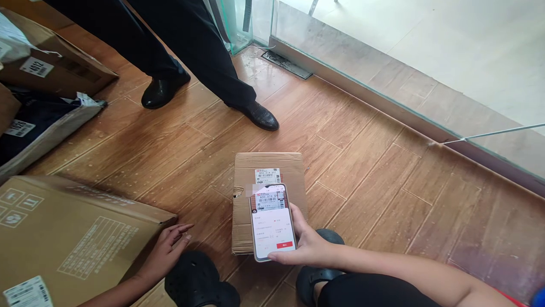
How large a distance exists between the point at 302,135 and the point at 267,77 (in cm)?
40.9

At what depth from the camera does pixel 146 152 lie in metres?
0.503

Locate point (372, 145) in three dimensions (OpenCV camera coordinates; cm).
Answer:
(43.8, -4.5, 59.7)

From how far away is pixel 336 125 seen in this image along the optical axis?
0.603 meters

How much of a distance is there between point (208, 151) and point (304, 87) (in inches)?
22.73

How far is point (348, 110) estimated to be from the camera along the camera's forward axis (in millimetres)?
629

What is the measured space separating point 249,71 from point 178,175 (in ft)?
2.260

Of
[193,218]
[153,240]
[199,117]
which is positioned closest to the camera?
[153,240]

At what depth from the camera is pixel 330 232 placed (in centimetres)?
45.3

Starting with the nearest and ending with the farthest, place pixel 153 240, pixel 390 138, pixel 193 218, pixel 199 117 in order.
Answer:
pixel 153 240 → pixel 193 218 → pixel 199 117 → pixel 390 138

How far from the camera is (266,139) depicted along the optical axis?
21.91 inches

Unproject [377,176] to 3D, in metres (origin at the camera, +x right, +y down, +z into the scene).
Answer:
(0.441, 0.131, 0.571)

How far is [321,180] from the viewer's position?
53.6cm

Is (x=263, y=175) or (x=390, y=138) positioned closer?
(x=263, y=175)

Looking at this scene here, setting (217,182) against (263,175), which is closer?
(263,175)

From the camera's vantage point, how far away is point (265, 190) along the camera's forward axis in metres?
0.261

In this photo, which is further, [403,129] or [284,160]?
[403,129]

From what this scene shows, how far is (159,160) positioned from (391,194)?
3.096ft

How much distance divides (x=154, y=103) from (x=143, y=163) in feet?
1.025

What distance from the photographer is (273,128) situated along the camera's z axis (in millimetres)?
537

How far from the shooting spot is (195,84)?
0.590 metres

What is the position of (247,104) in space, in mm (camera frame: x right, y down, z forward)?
(-93, -237, 492)

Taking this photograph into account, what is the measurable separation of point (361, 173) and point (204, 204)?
63.2 centimetres
